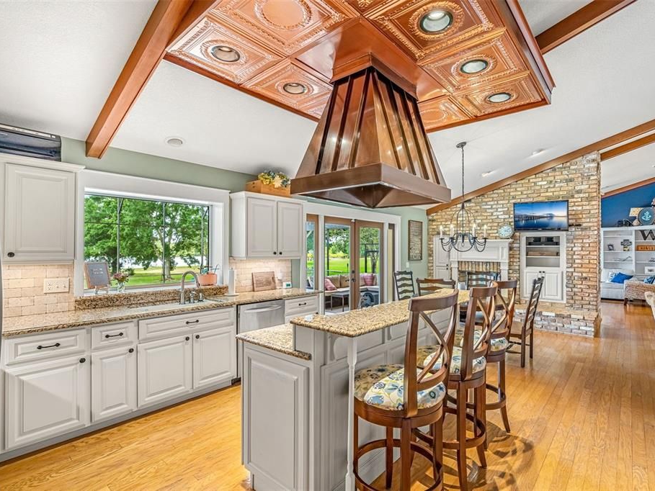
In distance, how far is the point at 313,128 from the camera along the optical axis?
13.5ft

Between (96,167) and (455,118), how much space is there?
11.3ft

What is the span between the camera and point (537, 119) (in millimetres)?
4553

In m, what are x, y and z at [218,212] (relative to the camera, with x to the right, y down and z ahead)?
(-1.32, -0.40, 4.45)

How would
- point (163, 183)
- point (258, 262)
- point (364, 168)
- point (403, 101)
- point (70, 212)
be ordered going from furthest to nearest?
point (258, 262), point (163, 183), point (70, 212), point (403, 101), point (364, 168)

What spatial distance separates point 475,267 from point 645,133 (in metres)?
3.72

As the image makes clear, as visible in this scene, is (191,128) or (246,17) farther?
(191,128)

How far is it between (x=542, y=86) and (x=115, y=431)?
14.3 feet

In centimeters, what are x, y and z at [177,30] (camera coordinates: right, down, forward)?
(-92, -133, 226)

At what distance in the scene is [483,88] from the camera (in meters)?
2.76

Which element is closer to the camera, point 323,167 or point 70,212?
point 323,167

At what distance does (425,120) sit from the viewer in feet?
11.3

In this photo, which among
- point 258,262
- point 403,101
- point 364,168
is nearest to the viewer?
point 364,168

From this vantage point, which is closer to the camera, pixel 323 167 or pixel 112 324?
pixel 323 167

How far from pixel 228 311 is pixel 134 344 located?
91 cm

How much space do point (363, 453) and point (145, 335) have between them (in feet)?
7.02

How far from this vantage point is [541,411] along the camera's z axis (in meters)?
3.15

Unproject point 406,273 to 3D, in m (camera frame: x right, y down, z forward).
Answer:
(1.34, 0.46, 5.95)

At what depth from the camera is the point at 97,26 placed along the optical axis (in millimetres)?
2287

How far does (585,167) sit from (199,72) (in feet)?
22.5

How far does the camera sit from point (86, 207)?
3579 mm

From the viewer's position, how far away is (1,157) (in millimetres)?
2761

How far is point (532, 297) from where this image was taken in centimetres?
409
